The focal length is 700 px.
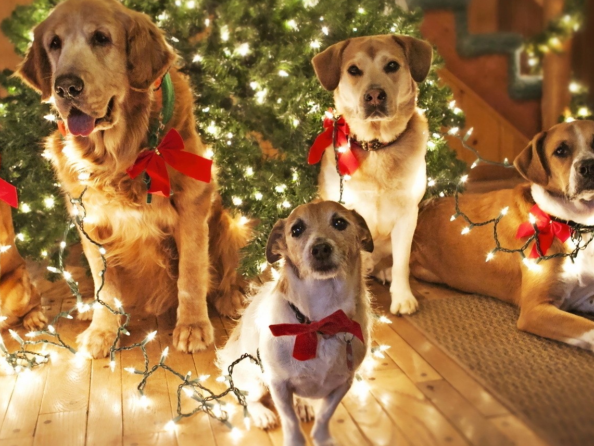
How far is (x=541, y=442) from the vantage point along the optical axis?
1881mm

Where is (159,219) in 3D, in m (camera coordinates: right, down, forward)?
(-0.51, -0.01, 2.58)

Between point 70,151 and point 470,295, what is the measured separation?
5.72 ft

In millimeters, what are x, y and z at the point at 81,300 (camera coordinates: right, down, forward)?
(-950, 341, 3065)

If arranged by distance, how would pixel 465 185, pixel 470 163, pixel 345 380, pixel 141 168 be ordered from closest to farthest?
pixel 345 380
pixel 141 168
pixel 465 185
pixel 470 163

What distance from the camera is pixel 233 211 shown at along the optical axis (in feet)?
9.63

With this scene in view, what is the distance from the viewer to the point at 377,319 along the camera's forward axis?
106 inches

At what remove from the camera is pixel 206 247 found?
2692mm

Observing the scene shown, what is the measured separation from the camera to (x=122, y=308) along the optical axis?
8.68 ft

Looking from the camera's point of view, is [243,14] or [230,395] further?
[243,14]

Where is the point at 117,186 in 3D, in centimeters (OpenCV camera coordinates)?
(-64, -13, 247)

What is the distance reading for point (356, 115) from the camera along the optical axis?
272cm

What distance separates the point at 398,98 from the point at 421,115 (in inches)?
11.2

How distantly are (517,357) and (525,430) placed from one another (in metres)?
0.48

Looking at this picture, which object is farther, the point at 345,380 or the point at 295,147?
the point at 295,147

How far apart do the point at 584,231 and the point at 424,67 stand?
2.73 feet

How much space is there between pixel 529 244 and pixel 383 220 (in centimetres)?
57

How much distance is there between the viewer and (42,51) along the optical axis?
2.34m

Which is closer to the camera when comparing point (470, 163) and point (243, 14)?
point (243, 14)

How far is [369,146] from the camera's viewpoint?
2840mm

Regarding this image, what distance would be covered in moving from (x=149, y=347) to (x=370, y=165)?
1122 millimetres

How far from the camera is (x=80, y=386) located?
2.34m

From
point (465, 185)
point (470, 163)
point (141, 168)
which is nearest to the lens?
point (141, 168)
